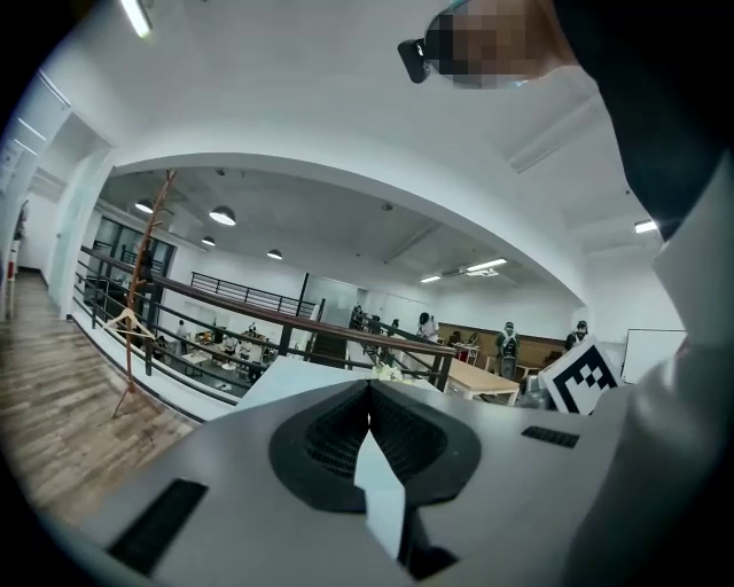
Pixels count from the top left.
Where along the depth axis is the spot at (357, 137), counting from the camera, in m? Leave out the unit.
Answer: 1.218
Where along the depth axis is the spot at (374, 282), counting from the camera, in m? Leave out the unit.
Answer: 6.528
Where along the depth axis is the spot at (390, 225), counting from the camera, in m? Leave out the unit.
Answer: 4.280
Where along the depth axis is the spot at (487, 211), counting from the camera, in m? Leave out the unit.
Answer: 1.421
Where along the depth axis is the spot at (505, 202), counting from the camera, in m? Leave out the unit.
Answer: 1.513
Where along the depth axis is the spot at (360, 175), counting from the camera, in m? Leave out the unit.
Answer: 1.191
